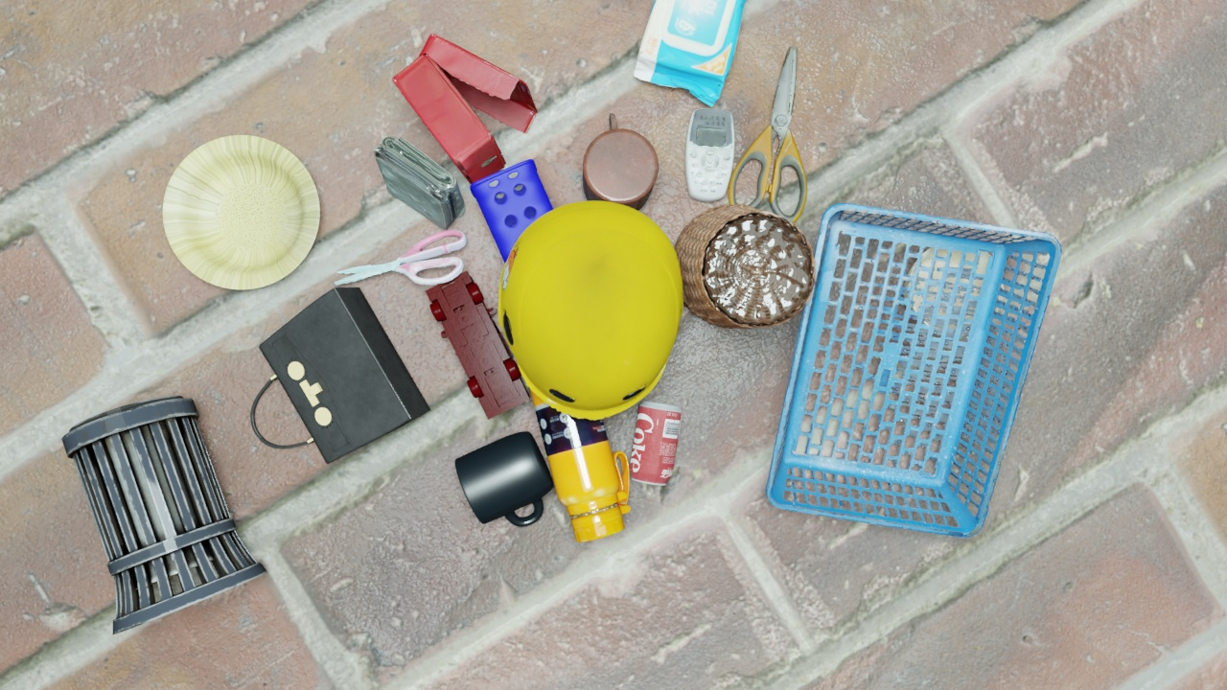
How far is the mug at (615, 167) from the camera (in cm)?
105.1
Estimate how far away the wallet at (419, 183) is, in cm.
103.0
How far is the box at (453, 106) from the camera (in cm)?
102.2
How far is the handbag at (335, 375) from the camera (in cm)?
106.4
